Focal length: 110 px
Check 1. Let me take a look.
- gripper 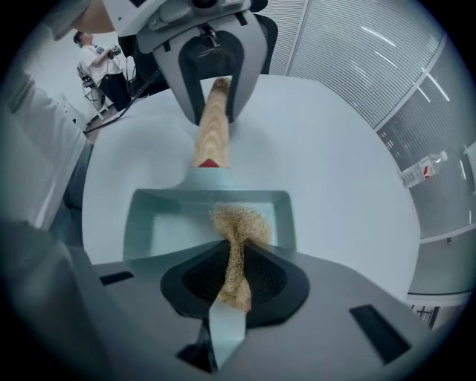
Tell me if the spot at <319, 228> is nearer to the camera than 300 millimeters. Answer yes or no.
Yes.
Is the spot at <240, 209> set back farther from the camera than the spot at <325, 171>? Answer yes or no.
No.
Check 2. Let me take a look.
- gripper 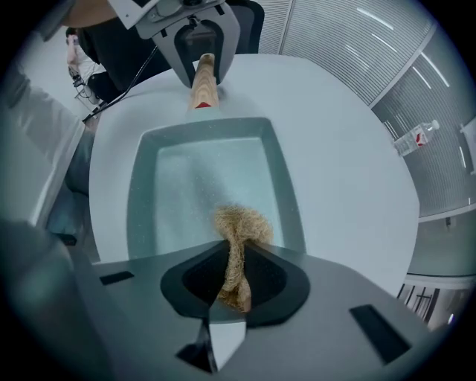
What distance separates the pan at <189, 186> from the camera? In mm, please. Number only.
120
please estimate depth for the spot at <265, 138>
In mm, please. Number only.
131
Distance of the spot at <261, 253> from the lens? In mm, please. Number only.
75
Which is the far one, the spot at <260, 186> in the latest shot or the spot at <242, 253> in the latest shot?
spot at <260, 186> in the latest shot
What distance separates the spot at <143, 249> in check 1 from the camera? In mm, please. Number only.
87
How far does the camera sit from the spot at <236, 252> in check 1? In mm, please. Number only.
101
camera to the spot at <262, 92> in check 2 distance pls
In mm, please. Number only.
179
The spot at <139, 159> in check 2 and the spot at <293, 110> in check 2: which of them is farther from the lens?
spot at <293, 110> in check 2
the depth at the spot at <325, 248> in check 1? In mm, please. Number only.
113
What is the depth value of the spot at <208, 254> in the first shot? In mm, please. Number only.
75
